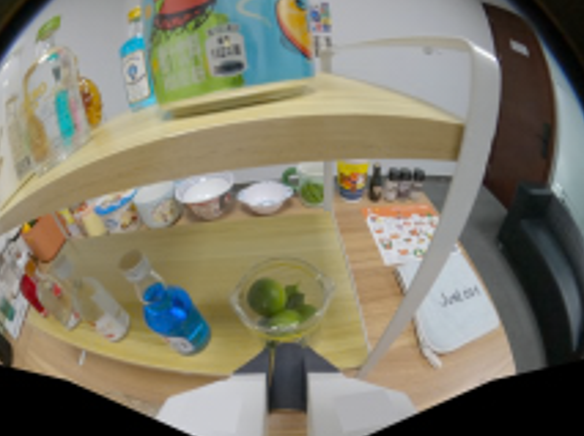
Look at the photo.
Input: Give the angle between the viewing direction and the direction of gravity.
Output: Around 53°.
